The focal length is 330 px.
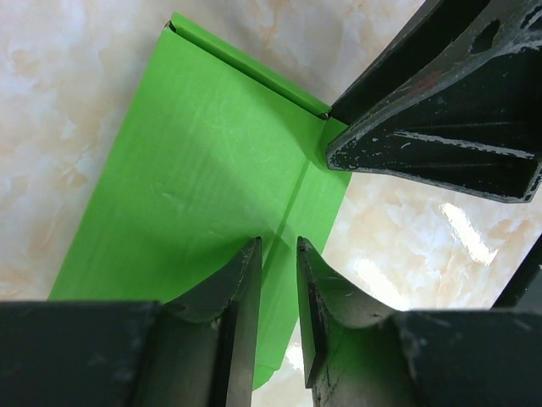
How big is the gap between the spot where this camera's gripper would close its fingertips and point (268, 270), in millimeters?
14

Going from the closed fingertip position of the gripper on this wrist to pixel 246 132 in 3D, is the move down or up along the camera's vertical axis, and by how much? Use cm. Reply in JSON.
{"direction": "up", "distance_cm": 5.0}

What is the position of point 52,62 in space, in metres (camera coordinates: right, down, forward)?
(-0.092, -0.058, 0.135)

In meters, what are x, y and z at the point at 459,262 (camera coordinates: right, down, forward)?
(0.137, 0.043, 0.244)

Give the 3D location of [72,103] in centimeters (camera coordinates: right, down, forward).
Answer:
(-8.6, -4.3, 13.9)

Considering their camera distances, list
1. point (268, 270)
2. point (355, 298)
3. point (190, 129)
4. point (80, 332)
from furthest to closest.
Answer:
1. point (268, 270)
2. point (190, 129)
3. point (355, 298)
4. point (80, 332)

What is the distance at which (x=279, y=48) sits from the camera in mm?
173

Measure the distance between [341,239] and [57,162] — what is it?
151 millimetres

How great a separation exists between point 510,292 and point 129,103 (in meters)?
0.314

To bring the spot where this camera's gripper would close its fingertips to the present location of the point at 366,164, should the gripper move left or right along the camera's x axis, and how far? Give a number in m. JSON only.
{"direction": "right", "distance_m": 0.039}

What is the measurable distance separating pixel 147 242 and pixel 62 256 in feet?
0.143

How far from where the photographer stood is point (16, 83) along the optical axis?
0.131 metres

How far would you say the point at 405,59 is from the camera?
137 mm

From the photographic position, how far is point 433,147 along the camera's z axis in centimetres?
13.2

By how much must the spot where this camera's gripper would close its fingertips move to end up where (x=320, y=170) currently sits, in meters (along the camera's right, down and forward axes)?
(0.021, -0.036, 0.011)

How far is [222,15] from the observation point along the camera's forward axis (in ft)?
0.525

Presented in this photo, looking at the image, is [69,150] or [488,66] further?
[69,150]

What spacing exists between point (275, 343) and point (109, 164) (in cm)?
11.0

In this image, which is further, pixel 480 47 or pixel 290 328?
pixel 290 328

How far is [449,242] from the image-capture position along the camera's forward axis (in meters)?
0.238

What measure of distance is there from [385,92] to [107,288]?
0.474 feet

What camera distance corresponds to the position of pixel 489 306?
263 mm

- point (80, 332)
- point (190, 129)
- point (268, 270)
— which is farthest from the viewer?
point (268, 270)

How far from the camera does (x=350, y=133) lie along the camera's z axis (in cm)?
13.7

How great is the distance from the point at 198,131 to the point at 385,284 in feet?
0.512

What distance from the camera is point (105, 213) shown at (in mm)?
126
